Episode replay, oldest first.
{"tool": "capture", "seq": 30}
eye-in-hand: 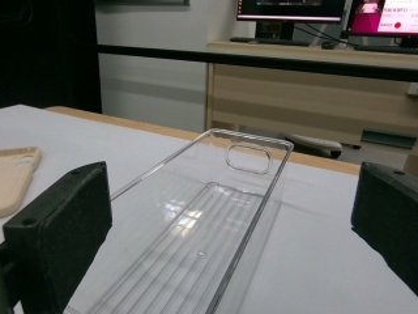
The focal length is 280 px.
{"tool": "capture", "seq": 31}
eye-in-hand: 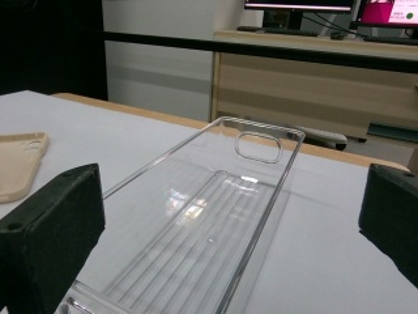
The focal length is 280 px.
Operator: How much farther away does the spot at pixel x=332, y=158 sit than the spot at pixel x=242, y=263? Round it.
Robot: approximately 32 centimetres
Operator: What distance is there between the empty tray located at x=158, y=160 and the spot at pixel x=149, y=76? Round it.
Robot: approximately 160 centimetres
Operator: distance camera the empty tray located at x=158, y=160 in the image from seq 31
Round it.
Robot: approximately 23 centimetres
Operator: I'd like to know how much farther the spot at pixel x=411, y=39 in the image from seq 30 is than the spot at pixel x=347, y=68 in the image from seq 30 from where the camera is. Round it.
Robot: approximately 46 centimetres
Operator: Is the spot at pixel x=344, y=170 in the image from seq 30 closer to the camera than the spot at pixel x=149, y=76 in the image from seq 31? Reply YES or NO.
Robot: YES
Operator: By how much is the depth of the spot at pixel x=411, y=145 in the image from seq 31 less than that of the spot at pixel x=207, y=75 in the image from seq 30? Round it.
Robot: 27 centimetres
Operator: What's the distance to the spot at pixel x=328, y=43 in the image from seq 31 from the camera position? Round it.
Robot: approximately 125 centimetres
